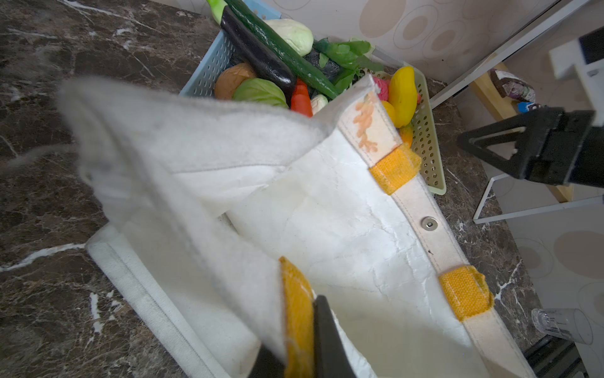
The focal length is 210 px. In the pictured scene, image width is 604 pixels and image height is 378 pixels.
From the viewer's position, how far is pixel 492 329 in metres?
0.189

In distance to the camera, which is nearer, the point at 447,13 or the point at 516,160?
the point at 516,160

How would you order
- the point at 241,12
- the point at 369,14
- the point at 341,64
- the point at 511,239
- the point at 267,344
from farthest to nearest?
the point at 511,239 → the point at 369,14 → the point at 341,64 → the point at 241,12 → the point at 267,344

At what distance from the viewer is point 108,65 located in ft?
1.026

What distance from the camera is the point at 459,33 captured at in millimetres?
564

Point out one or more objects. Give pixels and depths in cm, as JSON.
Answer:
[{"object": "yellow-orange strap", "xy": [295, 314], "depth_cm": 7.3}]

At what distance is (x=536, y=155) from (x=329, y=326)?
10.83 inches

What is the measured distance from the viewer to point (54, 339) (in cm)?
21.0

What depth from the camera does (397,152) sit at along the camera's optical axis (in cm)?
16.1

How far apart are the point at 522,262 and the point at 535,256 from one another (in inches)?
1.52

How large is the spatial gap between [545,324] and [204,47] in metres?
0.941

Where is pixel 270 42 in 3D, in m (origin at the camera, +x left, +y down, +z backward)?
(0.045, -0.212, -0.327)

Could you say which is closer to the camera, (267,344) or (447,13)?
(267,344)

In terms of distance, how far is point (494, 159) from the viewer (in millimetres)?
241

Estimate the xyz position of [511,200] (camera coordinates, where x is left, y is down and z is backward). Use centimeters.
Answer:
(-60.8, 2.9, -60.1)

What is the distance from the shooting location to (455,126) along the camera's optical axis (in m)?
0.649

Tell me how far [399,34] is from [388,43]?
2.9 centimetres

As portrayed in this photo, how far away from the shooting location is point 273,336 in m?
0.064
